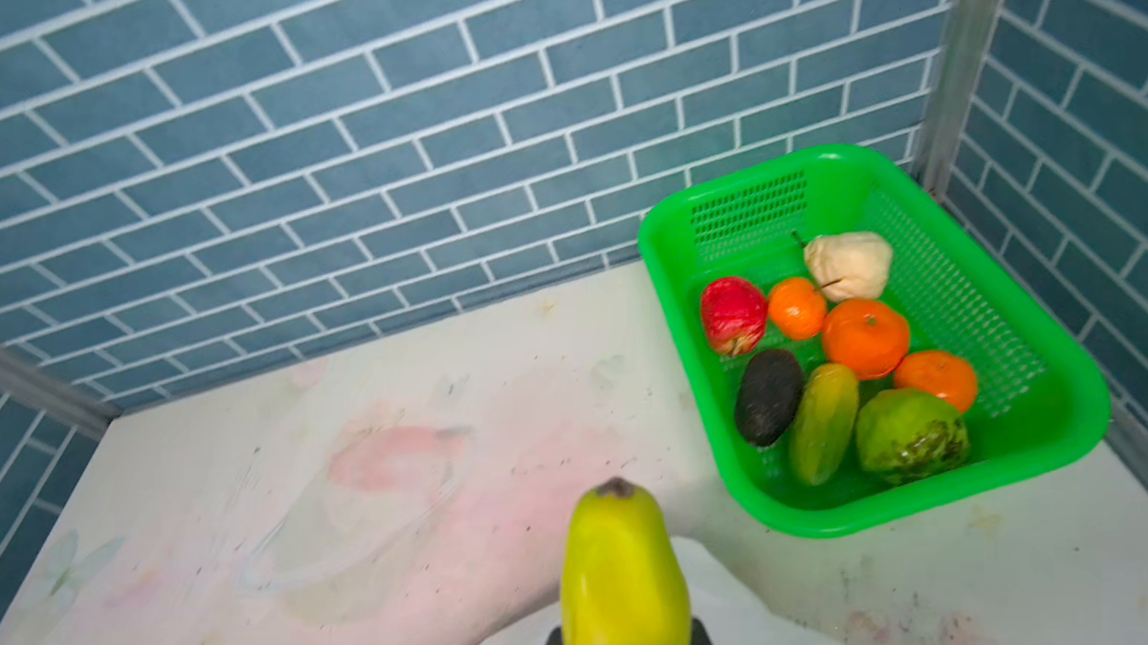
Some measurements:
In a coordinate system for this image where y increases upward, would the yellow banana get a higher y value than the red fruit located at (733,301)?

No.

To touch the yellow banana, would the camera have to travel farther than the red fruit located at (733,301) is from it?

No.

